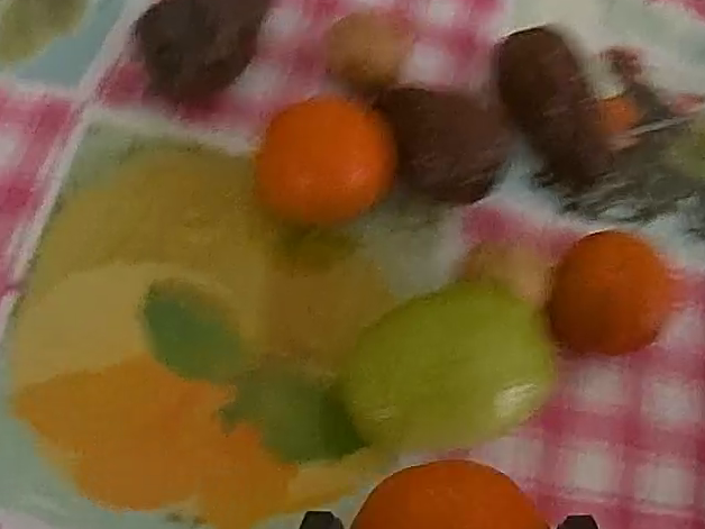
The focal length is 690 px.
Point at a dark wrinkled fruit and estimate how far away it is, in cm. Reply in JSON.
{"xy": [194, 37], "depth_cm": 16.8}
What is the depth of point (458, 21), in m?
0.227
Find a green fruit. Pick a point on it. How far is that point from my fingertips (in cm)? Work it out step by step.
Where the fingertips would meet: pixel (438, 528), depth ≈ 13.1 cm
Green fruit: pixel (457, 366), depth ≈ 15.5 cm
Forward = object depth - fingertip depth = 15.5 - 13.1 = 2.4 cm
Right of the fingertips ≈ 0.4 cm
Down from the fingertips ≈ -3.1 cm
Distance = √(forward² + right² + down²) = √(2.4² + 0.4² + (-3.1)²) = 3.9 cm
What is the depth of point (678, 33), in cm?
25.5
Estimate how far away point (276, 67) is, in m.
0.203
